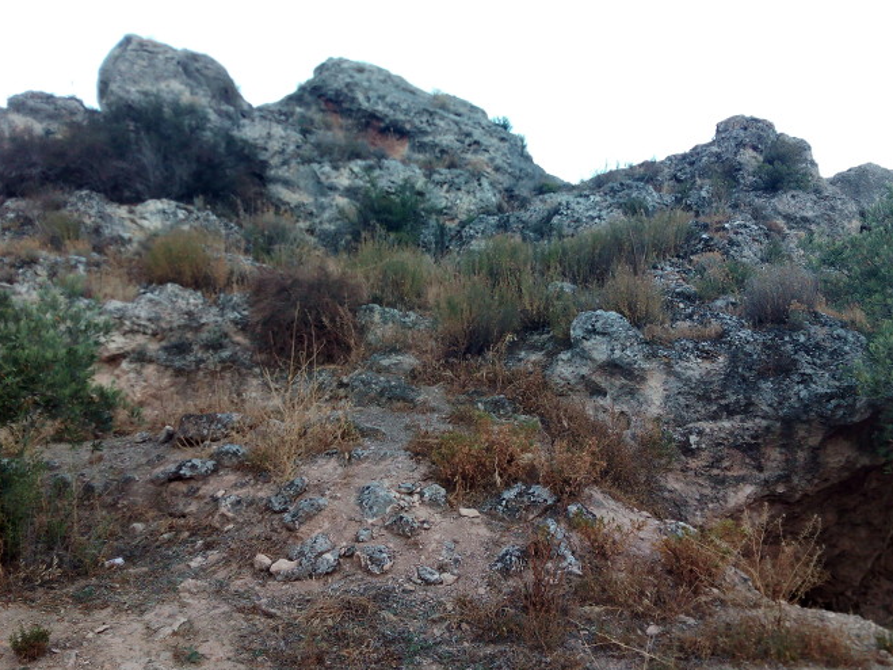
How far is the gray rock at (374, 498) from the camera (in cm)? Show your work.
Edges: (359, 508), (393, 491)
Actual size ≈ 27.0 cm
Size in the image = sqrt((393 - 359)^2 + (508 - 491)^2) = 38 px
Focal length ≈ 720 px
Depth = focal length * actual size / size in the image = 720 * 27.0 / 38 = 511.6 cm
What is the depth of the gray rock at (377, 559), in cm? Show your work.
Edges: (359, 558), (393, 558)
Actual size ≈ 22.1 cm
Size in the image = 393 - 359 = 34 px
Depth = focal length * actual size / size in the image = 720 * 22.1 / 34 = 468.0 cm
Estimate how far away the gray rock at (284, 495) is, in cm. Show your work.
Edges: (269, 510), (306, 478)
Actual size ≈ 36.5 cm
Size in the image = sqrt((306 - 269)^2 + (510 - 478)^2) = 49 px
Depth = focal length * actual size / size in the image = 720 * 36.5 / 49 = 536.3 cm
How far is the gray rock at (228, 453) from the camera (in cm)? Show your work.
Edges: (210, 455), (245, 455)
Actual size ≈ 29.2 cm
Size in the image = 245 - 210 = 35 px
Depth = focal length * actual size / size in the image = 720 * 29.2 / 35 = 600.7 cm
